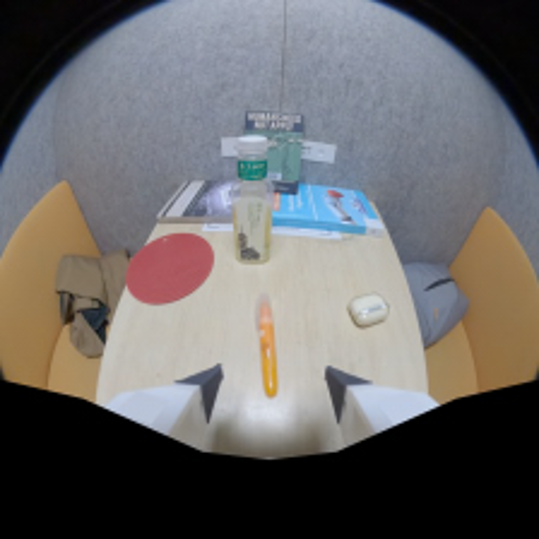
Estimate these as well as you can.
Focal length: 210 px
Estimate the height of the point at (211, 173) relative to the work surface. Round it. 5 cm.
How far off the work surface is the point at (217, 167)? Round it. 6 cm.
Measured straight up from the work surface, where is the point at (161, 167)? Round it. 8 cm.
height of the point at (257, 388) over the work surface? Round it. 0 cm.
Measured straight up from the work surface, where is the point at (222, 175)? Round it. 4 cm.
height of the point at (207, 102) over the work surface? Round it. 26 cm.
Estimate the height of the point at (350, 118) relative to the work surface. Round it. 24 cm.
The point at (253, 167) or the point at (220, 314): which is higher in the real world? The point at (253, 167).
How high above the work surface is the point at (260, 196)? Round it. 12 cm.
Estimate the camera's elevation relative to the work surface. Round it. 25 cm.
